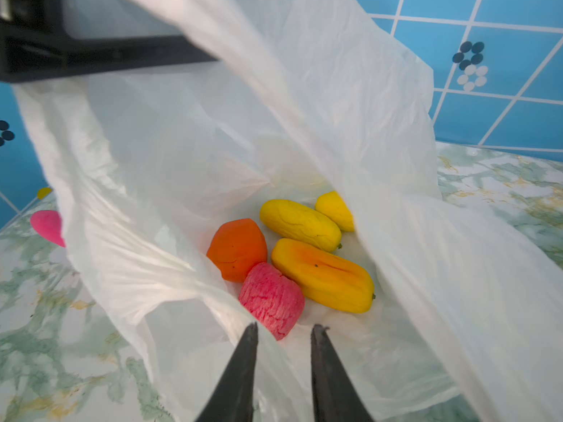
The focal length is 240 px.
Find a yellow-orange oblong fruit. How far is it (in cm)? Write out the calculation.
Pixel: (332, 280)
Endpoints: (271, 256), (373, 298)
Size in pixels = sqrt((373 - 271)^2 + (298 - 256)^2) = 110 px
Actual size ≈ 11.8 cm
Distance from the camera = focal length * actual size / size in pixels = 240 * 11.8 / 110 = 25.7 cm
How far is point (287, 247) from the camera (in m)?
0.29
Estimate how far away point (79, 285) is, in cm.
34.3
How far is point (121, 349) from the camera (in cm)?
28.4
